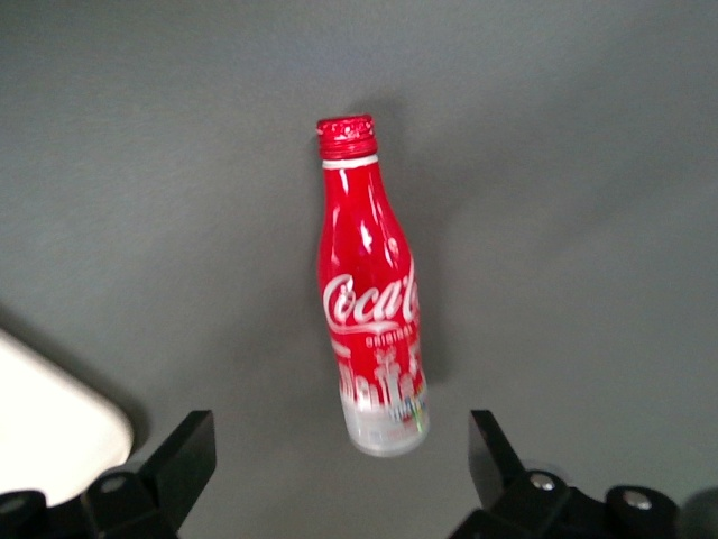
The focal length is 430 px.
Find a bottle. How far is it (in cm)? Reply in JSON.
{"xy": [367, 281], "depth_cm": 20.1}
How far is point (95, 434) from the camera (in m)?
0.289
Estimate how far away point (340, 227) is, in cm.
20.0
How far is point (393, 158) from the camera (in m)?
0.237
